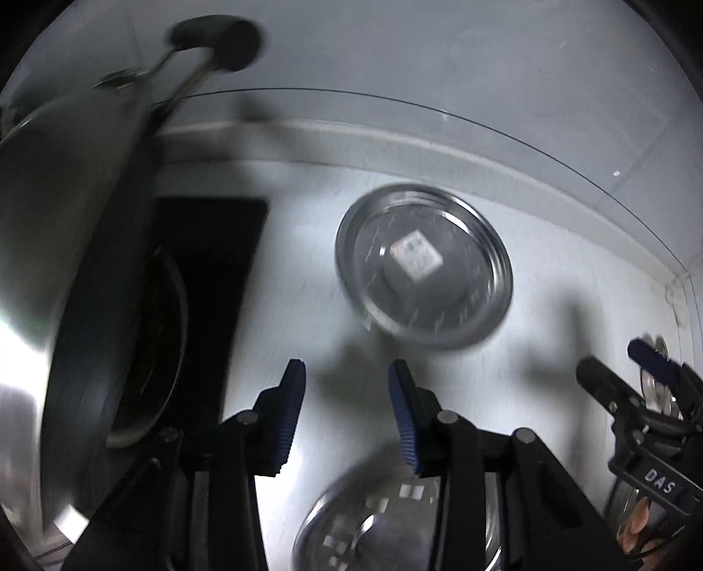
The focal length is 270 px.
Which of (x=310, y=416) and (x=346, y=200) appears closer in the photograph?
(x=310, y=416)

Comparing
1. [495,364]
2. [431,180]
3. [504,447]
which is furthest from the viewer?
[431,180]

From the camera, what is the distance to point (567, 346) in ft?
0.705

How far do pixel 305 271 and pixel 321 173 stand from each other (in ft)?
0.381

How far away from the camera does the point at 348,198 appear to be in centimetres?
24.9

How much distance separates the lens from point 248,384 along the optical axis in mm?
178

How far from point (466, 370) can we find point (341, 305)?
0.375 ft

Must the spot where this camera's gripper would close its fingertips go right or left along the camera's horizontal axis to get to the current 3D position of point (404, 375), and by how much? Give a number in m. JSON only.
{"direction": "right", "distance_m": 0.023}

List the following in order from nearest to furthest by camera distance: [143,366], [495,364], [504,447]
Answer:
1. [504,447]
2. [143,366]
3. [495,364]

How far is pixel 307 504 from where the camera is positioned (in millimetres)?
149

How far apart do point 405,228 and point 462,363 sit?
5.10 inches

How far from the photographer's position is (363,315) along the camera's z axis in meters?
0.202

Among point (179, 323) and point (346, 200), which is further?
point (346, 200)

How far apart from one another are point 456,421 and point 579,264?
337mm

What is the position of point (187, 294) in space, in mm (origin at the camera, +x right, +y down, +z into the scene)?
(-133, -1, 195)

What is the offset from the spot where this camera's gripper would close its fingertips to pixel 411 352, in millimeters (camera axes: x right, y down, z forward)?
(48, 9, 70)

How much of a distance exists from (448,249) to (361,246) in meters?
0.084

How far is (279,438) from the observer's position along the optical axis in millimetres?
72

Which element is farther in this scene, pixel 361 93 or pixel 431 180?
pixel 431 180

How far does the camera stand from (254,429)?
72 millimetres

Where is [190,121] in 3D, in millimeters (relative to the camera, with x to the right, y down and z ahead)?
(-158, -173, 191)

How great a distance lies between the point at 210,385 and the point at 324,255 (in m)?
0.139

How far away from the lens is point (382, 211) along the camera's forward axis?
23.7 centimetres

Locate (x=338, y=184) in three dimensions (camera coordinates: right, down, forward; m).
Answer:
(-0.010, -0.112, 0.254)

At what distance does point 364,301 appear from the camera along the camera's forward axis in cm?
20.4

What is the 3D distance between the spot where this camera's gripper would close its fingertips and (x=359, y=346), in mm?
69

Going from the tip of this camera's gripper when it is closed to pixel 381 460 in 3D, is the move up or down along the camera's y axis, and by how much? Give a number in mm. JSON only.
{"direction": "down", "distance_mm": 86}
